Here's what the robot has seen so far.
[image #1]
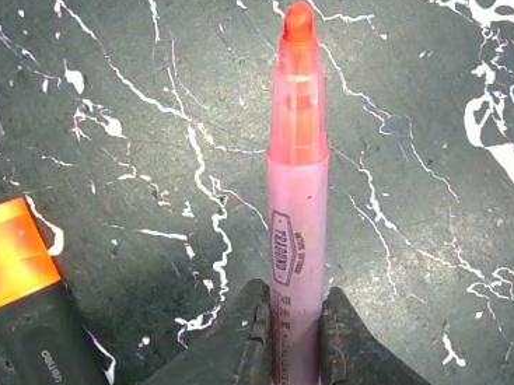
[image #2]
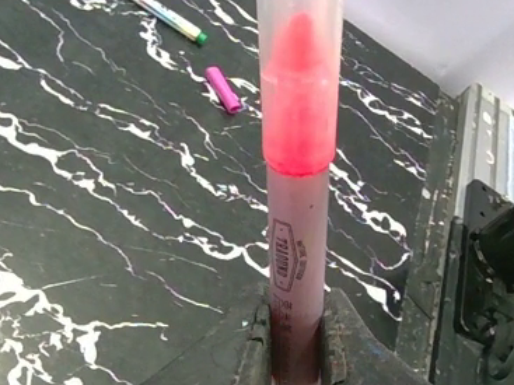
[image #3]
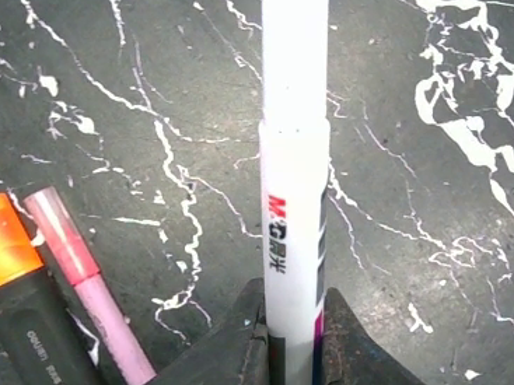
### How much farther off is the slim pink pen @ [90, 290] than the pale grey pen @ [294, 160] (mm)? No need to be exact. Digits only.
158

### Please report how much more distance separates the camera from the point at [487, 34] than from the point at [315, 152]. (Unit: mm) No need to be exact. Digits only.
190

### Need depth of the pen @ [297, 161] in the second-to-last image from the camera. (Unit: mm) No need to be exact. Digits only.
99

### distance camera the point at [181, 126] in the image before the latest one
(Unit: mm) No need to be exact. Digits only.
467

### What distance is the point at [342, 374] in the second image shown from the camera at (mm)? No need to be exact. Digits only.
88

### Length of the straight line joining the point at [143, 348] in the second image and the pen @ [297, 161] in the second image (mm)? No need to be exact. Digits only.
272

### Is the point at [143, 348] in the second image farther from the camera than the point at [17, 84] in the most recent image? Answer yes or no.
Yes

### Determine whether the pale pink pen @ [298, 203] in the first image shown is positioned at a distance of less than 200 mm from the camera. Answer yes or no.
Yes

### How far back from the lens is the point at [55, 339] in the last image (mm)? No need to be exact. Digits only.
235

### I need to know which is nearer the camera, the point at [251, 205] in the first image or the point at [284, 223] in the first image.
point at [284, 223] in the first image

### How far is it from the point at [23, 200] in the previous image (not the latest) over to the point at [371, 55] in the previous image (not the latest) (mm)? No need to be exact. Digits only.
440

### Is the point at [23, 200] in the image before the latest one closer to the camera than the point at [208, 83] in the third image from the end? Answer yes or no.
No

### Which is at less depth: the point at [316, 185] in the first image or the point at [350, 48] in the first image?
point at [316, 185] in the first image

